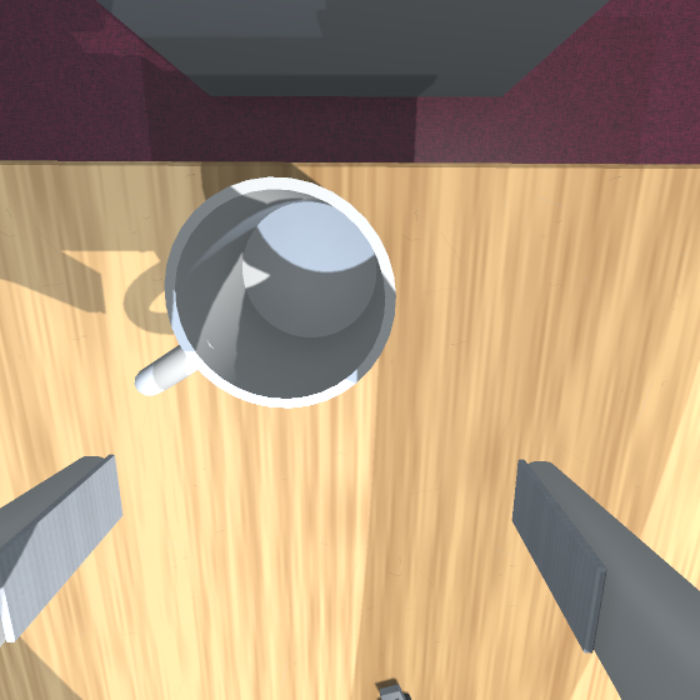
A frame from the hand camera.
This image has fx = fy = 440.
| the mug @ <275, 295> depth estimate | 19.9 centimeters |
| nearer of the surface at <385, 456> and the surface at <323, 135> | the surface at <385, 456> |
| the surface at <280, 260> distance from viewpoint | 19.4 centimeters |
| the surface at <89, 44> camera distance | 79.8 centimeters |
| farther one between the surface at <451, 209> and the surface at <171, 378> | the surface at <451, 209> |
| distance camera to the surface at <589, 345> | 20.5 centimeters |
